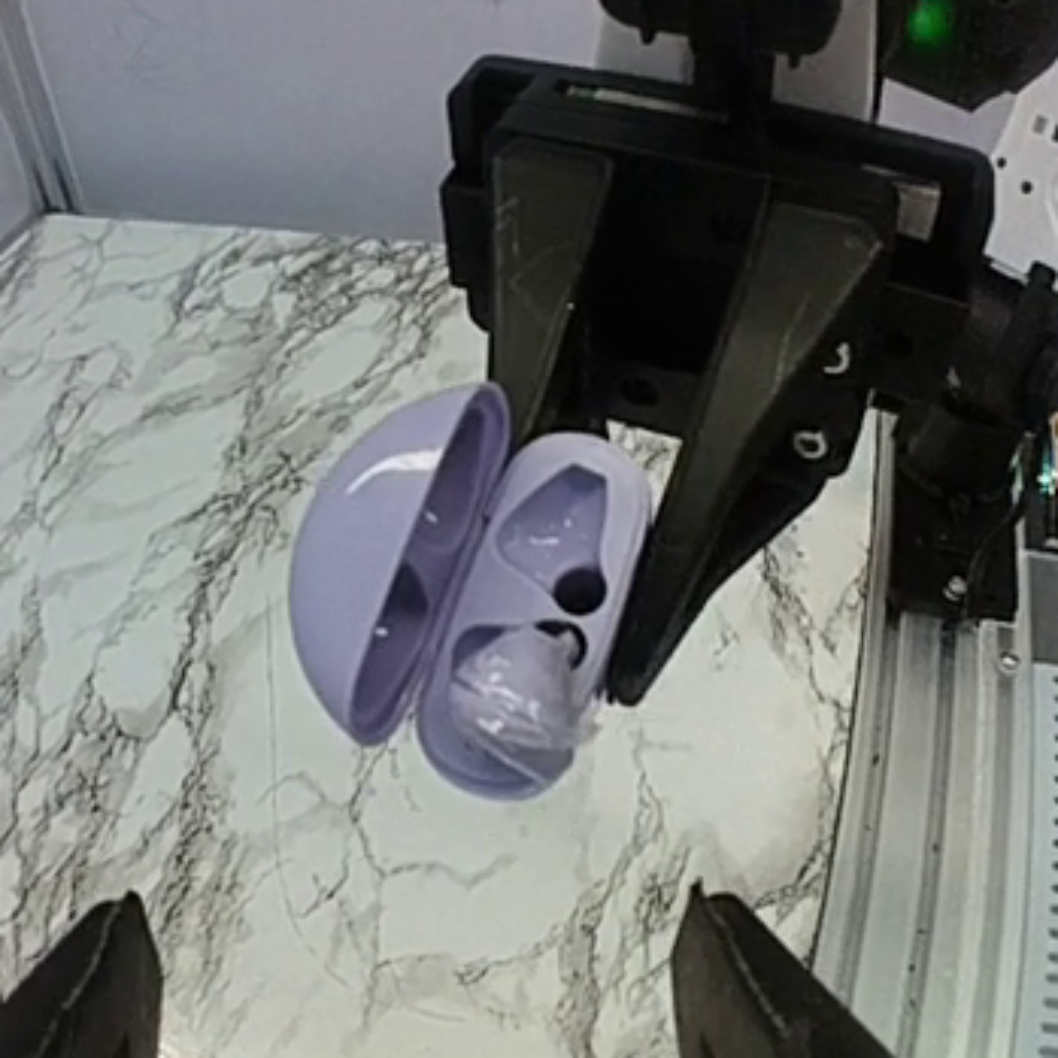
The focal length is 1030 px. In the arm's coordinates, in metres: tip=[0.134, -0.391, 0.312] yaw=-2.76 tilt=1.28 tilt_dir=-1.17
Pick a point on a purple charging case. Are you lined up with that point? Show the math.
Purple charging case: at (431, 550)
Spot straight below the gripper: below the picture
Offset right in the picture ≈ 0.003 m
Offset up in the picture ≈ 0.047 m
Picture right, in the arm's axes = (cos(yaw), sin(yaw)) = (cos(-2.76), sin(-2.76)) = (-0.928, -0.372)
Picture up, in the arm's axes = (-sin(yaw), cos(yaw)) = (0.372, -0.928)
Move = offset right · picture right + offset up · picture up = 0.003 · (-0.928, -0.372) + 0.047 · (0.372, -0.928) = (0.015, -0.045) m
New position = tip + move = (0.134, -0.391) + (0.015, -0.045) = (0.149, -0.436) m
Distance to move = √(0.015² + (-0.045)²) = 0.047 m
Lined up (within 0.02 m)? 0.047 ≥ 0.02, so no
